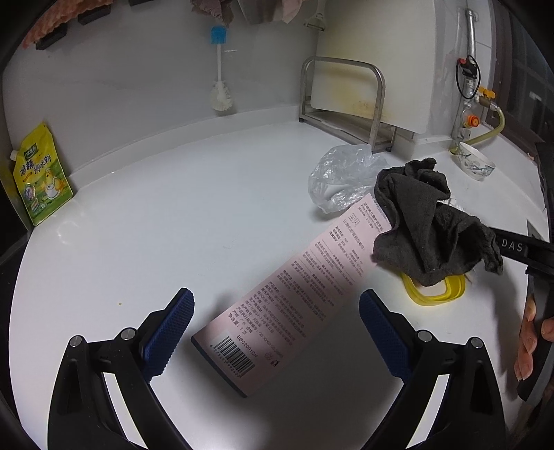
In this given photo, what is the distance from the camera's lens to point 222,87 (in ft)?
1.080

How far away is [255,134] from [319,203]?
0.295 metres

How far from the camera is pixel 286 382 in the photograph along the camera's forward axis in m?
0.111

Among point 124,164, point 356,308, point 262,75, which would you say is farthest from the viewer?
point 262,75

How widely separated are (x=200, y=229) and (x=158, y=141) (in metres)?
0.263

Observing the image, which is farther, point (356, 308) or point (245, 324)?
point (356, 308)

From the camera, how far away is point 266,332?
0.126m

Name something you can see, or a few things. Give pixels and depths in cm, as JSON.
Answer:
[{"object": "long pink box", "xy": [294, 294], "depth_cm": 14.2}, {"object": "grey rag", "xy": [432, 225], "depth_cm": 12.1}, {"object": "white counter", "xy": [173, 208], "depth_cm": 23.2}]

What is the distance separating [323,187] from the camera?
0.540 ft

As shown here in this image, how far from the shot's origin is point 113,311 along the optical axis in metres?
0.136

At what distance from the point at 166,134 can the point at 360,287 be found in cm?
40.8

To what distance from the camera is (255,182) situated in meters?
0.268

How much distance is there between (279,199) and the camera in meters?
0.243

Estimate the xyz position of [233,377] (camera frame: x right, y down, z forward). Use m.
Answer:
(-0.027, 0.091, 0.108)

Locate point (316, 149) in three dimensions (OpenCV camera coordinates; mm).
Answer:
(70, -142, 346)

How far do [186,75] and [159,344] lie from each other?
1.361ft

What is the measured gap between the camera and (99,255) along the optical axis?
0.580ft

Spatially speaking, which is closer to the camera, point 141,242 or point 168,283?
point 168,283
